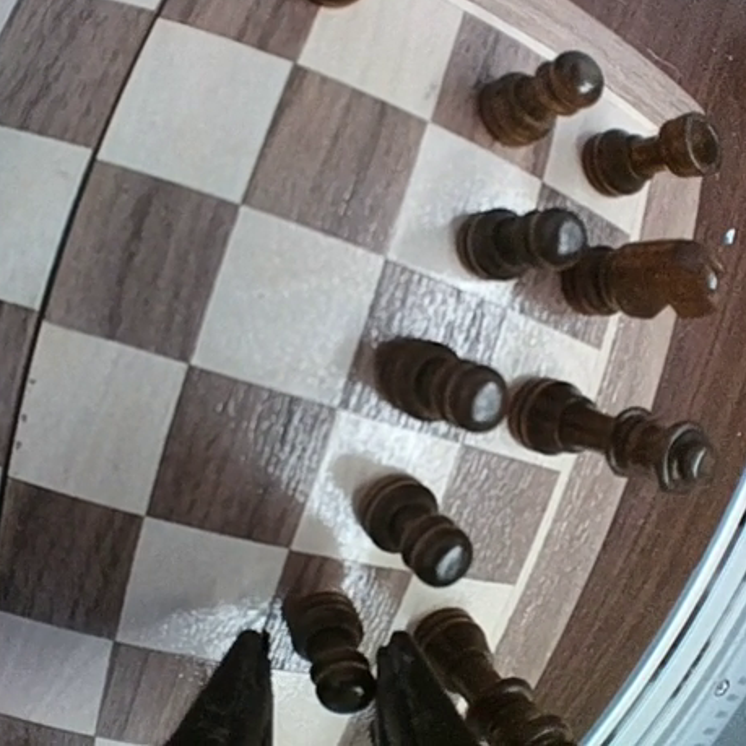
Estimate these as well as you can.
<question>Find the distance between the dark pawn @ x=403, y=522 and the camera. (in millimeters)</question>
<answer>Approximately 98 millimetres</answer>
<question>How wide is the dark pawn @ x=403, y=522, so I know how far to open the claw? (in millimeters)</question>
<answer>Approximately 11 millimetres</answer>
